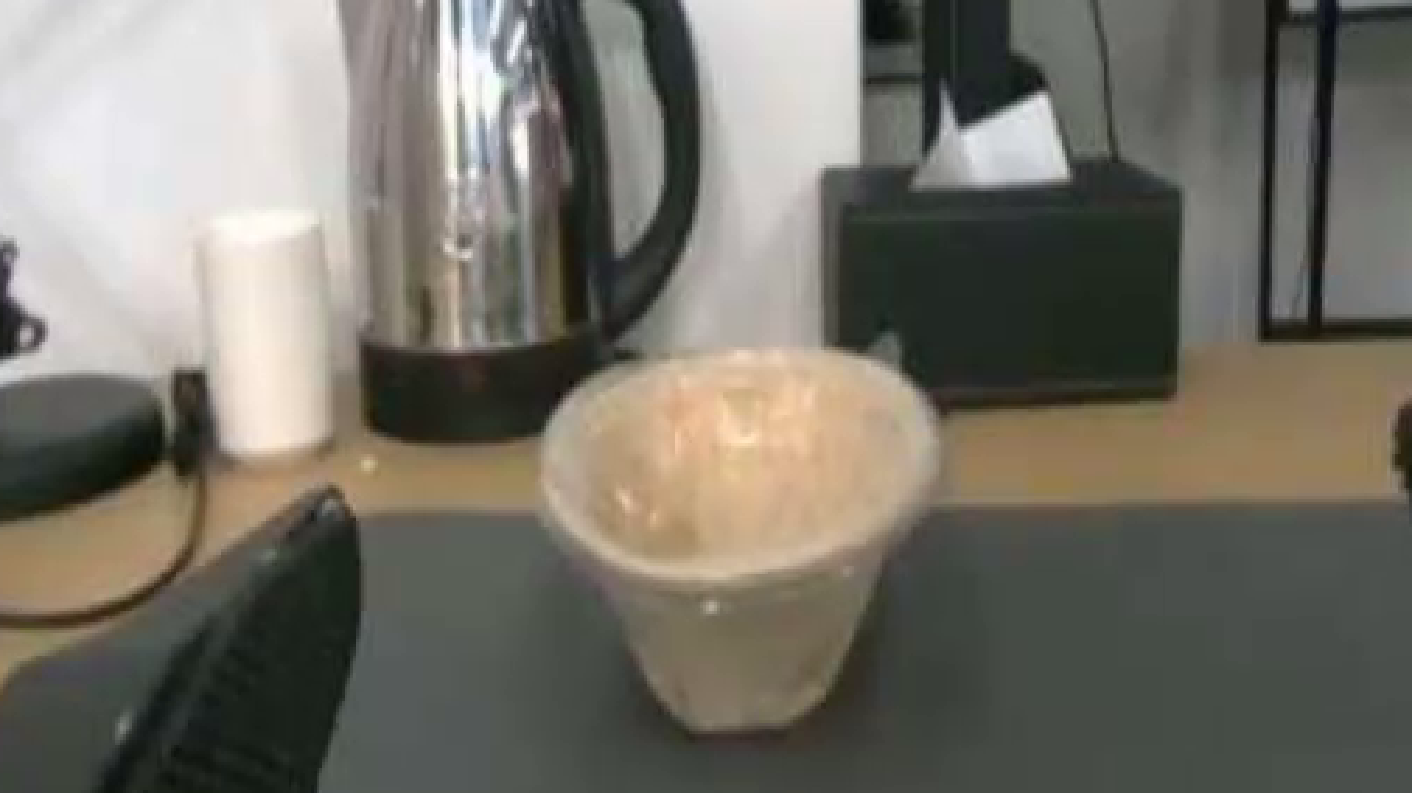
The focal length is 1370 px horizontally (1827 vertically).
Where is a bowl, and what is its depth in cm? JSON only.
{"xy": [735, 494], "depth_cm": 57.5}
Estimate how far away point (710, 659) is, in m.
0.441
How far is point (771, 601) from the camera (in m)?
0.423
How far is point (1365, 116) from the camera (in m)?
2.926
